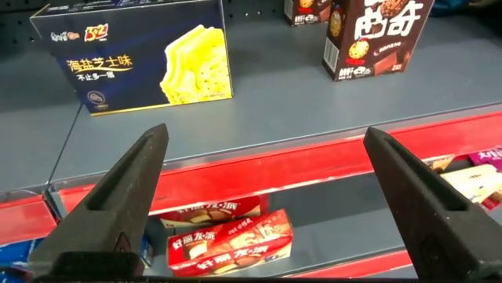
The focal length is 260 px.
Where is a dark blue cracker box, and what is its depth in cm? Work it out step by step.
Position in the image: (138, 58)
Opposite edges: (56, 61), (226, 42)
Apparent size = √((226 - 56)² + (61 - 42)²) = 171 px
Actual size ≈ 15.7 cm
Distance = focal length × actual size / apparent size = 260 × 15.7 / 171 = 23.9 cm
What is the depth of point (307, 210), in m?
0.63
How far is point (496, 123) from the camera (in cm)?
26.3
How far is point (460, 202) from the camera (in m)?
0.08
